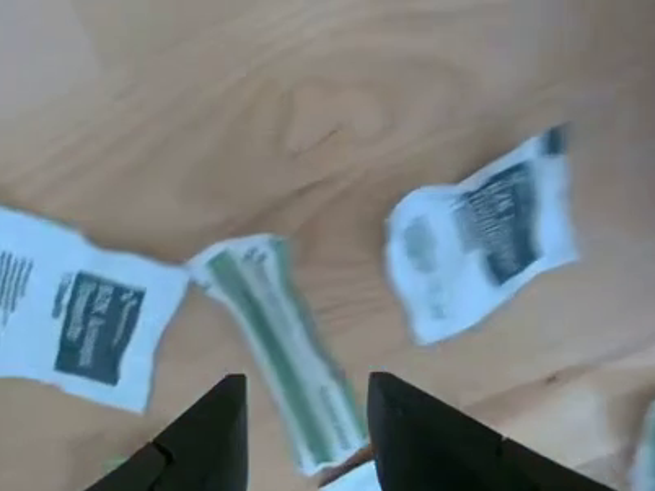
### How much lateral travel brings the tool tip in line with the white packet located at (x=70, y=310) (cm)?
left 6.2 centimetres

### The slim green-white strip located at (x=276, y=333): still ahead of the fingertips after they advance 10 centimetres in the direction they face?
no

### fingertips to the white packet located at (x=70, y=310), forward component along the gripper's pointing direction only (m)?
around 0.041 metres

